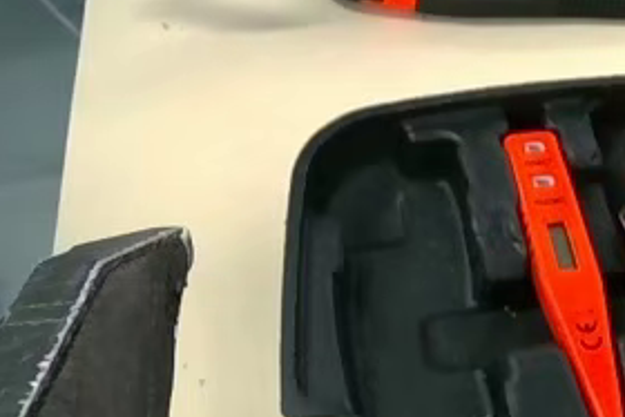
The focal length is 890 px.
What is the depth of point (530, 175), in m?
0.264
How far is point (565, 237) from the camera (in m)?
0.251
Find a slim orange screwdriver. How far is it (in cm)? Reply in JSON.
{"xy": [561, 268], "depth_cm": 24.5}
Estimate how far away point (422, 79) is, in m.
0.327
